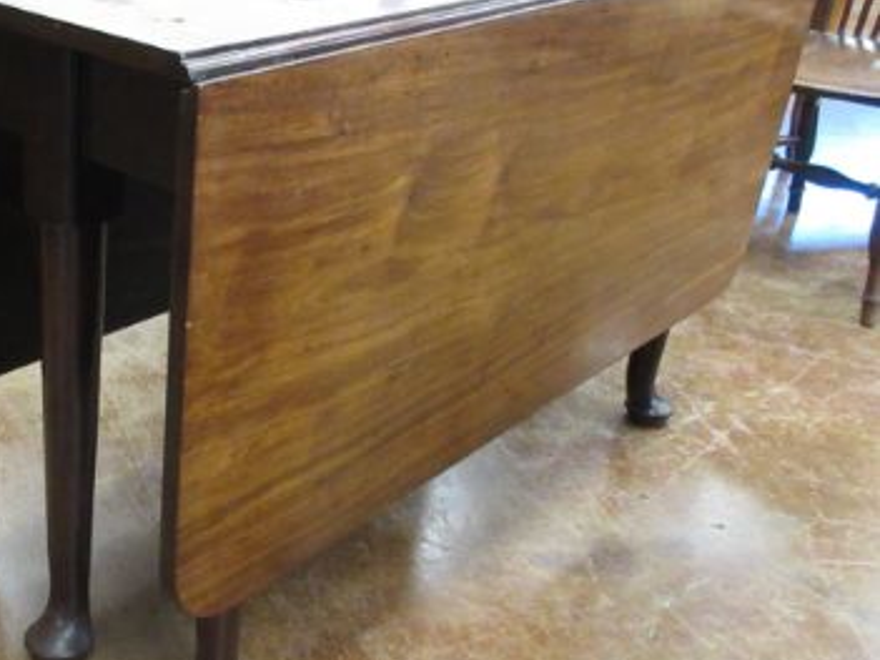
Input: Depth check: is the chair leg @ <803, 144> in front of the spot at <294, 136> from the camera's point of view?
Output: No
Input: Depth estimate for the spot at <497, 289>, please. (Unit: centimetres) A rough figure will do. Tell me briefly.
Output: Looks like 219 cm.
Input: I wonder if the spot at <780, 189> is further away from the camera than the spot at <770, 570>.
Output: Yes
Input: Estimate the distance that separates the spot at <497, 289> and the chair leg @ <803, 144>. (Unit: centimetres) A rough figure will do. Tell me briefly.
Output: About 203 cm, straight-line.
